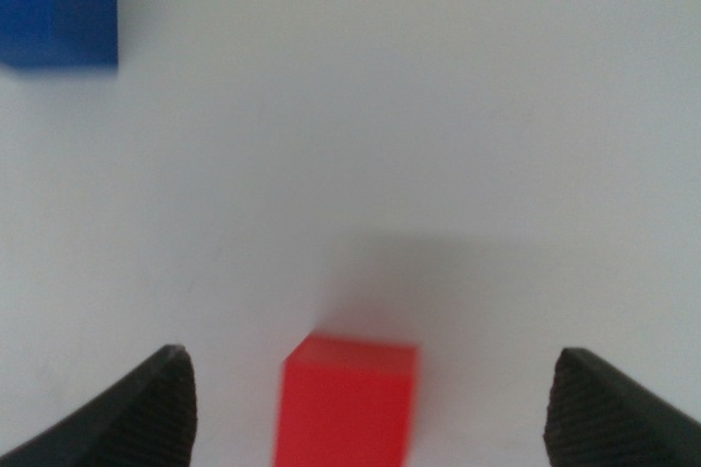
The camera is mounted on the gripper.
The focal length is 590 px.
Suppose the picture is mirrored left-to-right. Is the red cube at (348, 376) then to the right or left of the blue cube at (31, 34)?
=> left
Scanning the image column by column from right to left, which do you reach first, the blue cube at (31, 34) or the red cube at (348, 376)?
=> the red cube
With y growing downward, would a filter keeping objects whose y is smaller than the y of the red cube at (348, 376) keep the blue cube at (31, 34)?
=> yes
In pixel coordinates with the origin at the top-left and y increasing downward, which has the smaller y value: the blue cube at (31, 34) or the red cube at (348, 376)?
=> the blue cube
